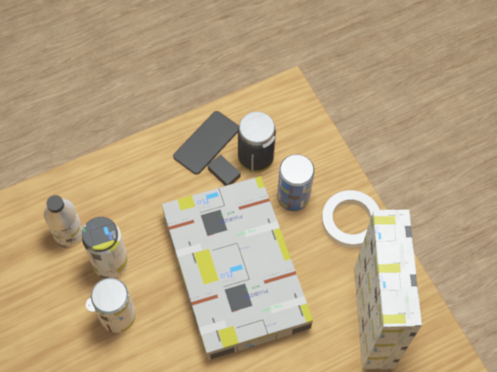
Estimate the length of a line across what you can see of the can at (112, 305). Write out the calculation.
Physical span ≈ 6.3 cm
Edge pixels: (96, 313), (130, 297)
Span in pixels = √((130 − 96)² + (313 − 297)²) = 38 px
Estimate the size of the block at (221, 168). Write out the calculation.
Physical span ≈ 6.1 cm
Edge pixels: (213, 160), (234, 181)
Span in pixels = √((234 − 213)² + (181 − 160)²) = 30 px
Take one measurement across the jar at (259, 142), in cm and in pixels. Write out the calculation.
Physical span ≈ 7.1 cm
Edge pixels: (238, 142), (275, 142)
Span in pixels = 275 − 238 = 37 px
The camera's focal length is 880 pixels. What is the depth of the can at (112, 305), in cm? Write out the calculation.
Distance from the camera = focal length × physical span / span in pixels = 880 × 6.3 / 38 = 145.9 cm
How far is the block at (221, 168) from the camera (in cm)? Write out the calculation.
Distance from the camera = focal length × physical span / span in pixels = 880 × 6.1 / 30 = 178.9 cm
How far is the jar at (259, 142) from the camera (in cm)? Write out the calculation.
Distance from the camera = focal length × physical span / span in pixels = 880 × 7.1 / 37 = 168.9 cm
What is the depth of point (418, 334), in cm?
161.7
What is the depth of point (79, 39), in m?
2.778
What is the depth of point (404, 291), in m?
1.368
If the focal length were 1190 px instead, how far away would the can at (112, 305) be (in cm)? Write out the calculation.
Distance from the camera = focal length × physical span / span in pixels = 1190 × 6.3 / 38 = 197.3 cm
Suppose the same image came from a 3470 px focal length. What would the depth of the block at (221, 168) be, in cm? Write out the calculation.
Distance from the camera = focal length × physical span / span in pixels = 3470 × 6.1 / 30 = 705.6 cm
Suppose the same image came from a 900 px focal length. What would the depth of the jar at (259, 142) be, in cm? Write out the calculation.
Distance from the camera = focal length × physical span / span in pixels = 900 × 7.1 / 37 = 172.7 cm
